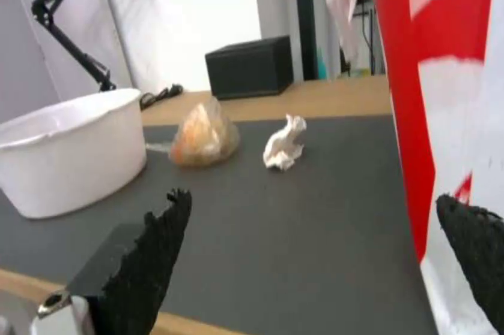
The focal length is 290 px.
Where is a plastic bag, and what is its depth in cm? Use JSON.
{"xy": [206, 139], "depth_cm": 45.6}
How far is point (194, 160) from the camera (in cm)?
46.1
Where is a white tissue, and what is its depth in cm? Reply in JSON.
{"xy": [282, 152], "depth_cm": 42.4}
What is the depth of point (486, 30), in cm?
13.7
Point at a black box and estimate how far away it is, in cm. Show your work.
Location: (255, 68)
Edges: (209, 76), (291, 63)
Size in the image = √((291 - 209)² + (76 - 63)²) = 83 px
Physical size ≈ 22.5 cm
Depth = focal length · physical size / size in the image = 290 · 22.5 / 83 = 78.6 cm
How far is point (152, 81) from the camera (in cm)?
106.9
